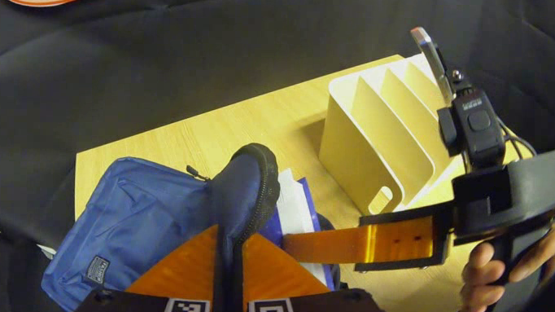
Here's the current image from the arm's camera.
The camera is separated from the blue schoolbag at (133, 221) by 0.333 meters.
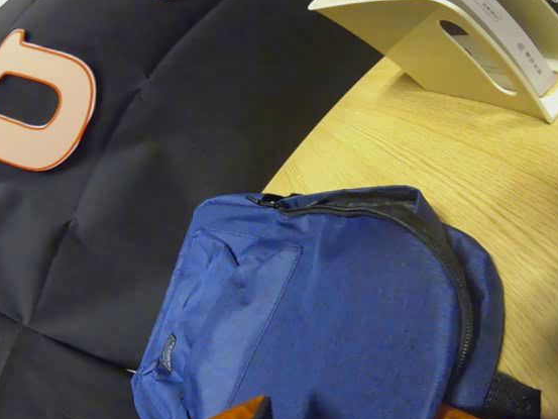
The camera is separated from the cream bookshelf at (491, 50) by 0.157 meters.
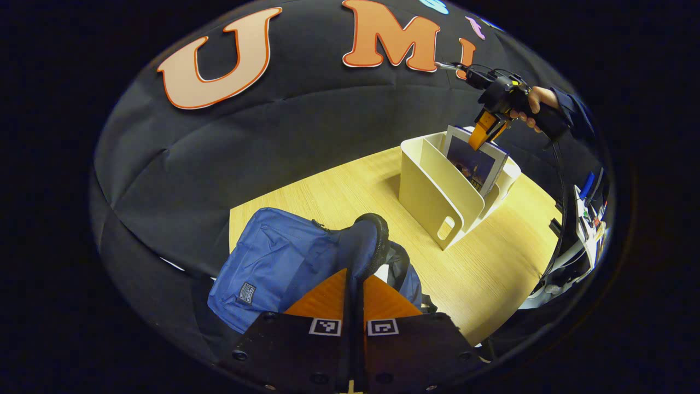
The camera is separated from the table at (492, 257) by 0.327 meters.
